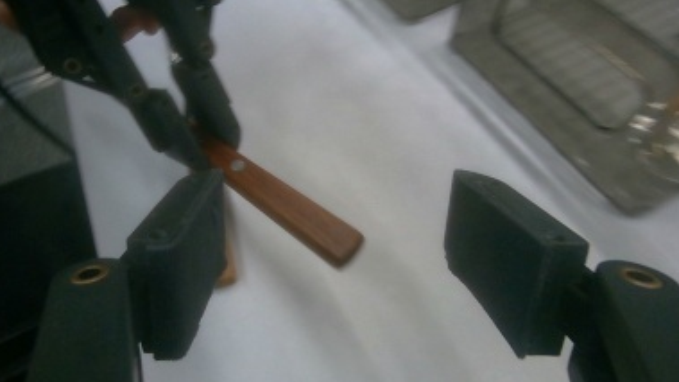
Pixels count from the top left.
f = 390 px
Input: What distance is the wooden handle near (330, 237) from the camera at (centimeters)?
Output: 14.6 cm
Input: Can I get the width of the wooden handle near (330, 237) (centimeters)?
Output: 1.4 cm
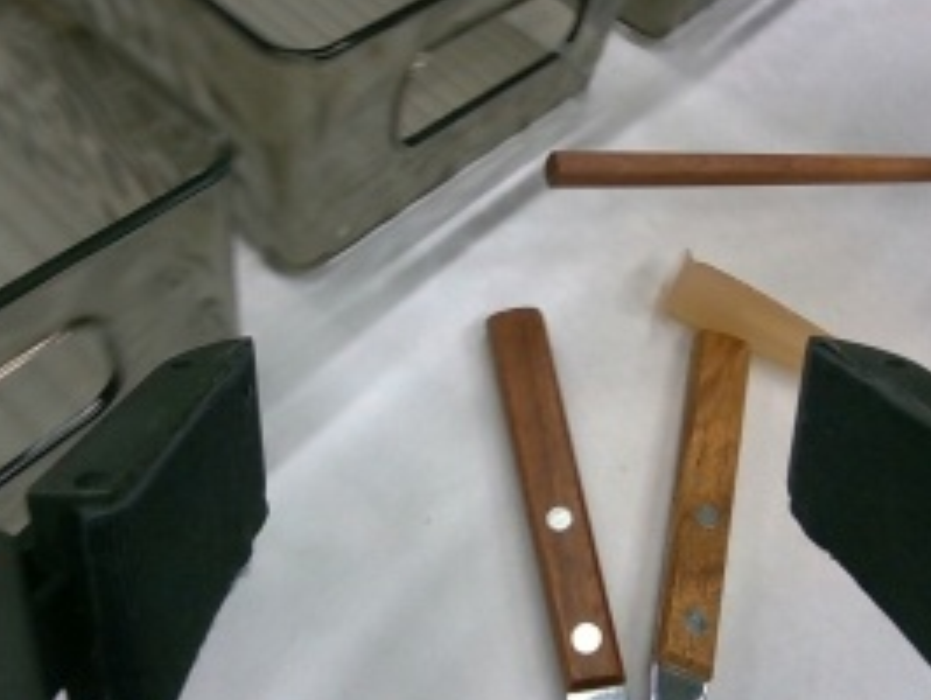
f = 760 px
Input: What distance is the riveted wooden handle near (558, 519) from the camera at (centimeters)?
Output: 18.0 cm
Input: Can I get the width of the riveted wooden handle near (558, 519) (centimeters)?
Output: 1.4 cm
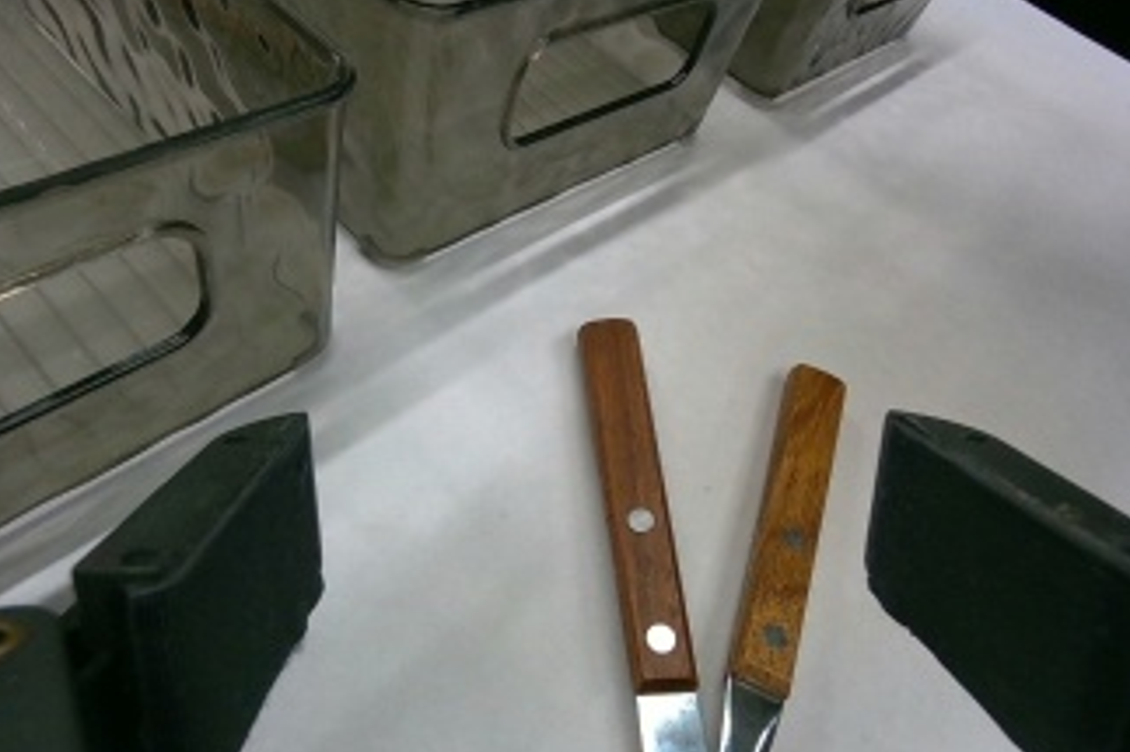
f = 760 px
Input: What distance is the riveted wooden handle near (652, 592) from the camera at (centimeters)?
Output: 16.3 cm
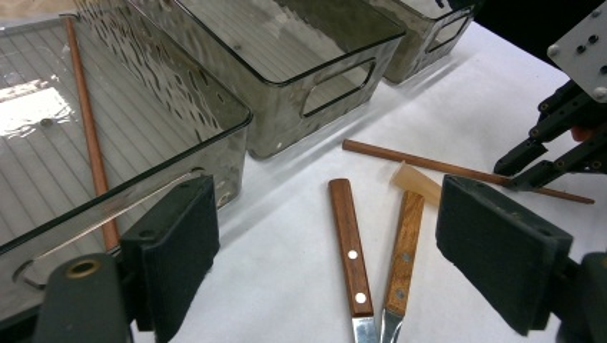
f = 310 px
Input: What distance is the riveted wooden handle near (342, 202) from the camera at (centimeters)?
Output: 22.5 cm
